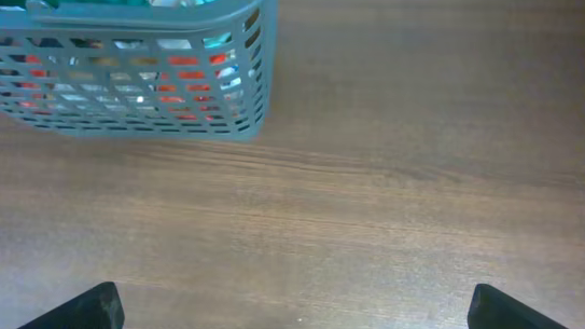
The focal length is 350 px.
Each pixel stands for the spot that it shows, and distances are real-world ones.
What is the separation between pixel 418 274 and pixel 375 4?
445 millimetres

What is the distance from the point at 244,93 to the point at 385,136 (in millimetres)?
235

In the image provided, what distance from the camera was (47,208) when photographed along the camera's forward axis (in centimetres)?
48.7

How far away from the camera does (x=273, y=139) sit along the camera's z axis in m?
0.51

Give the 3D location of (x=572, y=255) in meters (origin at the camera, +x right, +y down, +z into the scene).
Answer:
(0.357, 0.115, 0.434)

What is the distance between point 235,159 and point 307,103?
0.14 metres

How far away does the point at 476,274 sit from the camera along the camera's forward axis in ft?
1.41

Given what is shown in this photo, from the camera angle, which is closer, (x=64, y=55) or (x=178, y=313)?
(x=64, y=55)

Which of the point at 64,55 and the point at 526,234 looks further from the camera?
the point at 526,234

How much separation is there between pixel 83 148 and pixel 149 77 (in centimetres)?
26.2

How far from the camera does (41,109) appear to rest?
0.42 meters

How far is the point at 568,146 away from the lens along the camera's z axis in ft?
1.61

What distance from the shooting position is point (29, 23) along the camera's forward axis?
250 millimetres

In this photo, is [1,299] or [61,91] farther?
[1,299]

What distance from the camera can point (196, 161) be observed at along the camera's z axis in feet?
1.66

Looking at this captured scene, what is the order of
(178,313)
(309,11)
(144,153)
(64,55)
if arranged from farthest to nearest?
(309,11), (144,153), (178,313), (64,55)

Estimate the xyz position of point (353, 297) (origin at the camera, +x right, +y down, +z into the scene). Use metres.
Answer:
(0.076, 0.164, 0.427)

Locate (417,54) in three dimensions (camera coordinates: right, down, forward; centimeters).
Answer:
(20.0, -17.6, 55.9)

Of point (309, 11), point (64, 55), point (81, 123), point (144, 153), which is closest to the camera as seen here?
point (64, 55)

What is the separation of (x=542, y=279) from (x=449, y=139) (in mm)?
212

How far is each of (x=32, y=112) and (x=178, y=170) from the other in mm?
186

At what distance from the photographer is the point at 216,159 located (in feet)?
1.66

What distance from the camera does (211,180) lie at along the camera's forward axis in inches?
19.39
